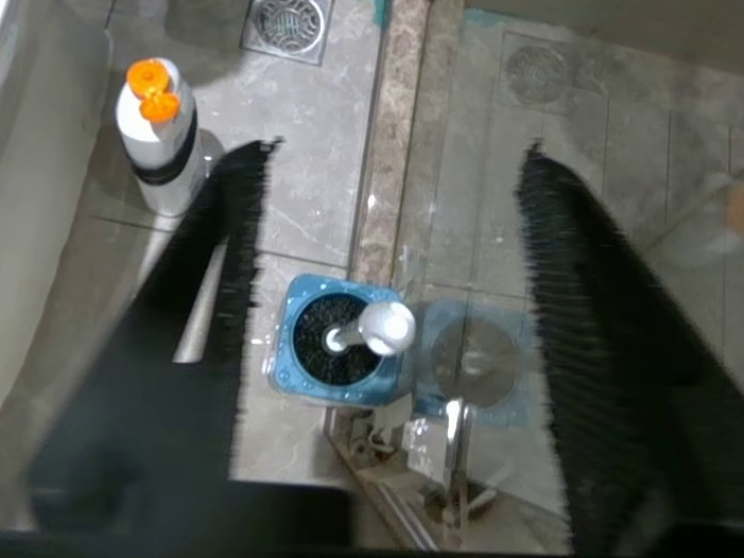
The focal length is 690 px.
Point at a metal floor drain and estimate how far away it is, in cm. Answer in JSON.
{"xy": [289, 10], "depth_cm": 85.4}
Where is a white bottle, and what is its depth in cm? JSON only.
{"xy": [157, 107], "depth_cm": 51.0}
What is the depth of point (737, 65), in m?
0.868
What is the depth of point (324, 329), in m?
0.590
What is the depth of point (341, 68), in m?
0.843
